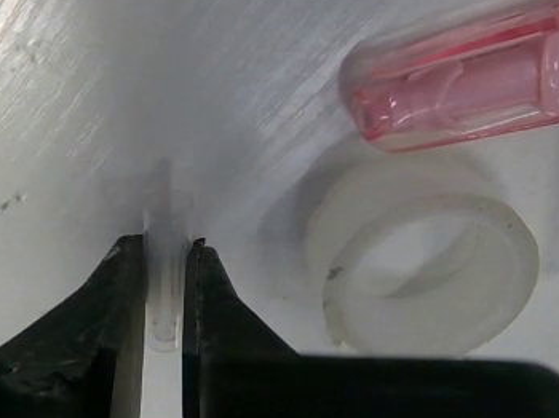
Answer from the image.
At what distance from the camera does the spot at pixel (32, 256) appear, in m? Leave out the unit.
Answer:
0.149
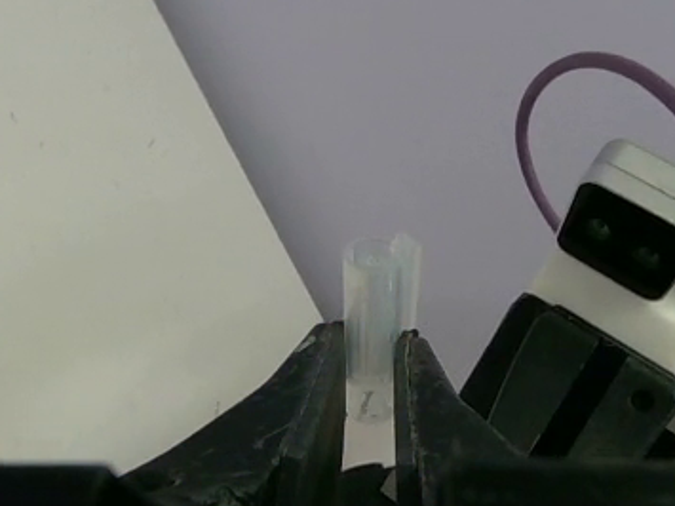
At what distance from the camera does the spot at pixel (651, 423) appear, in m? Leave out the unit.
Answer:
0.221
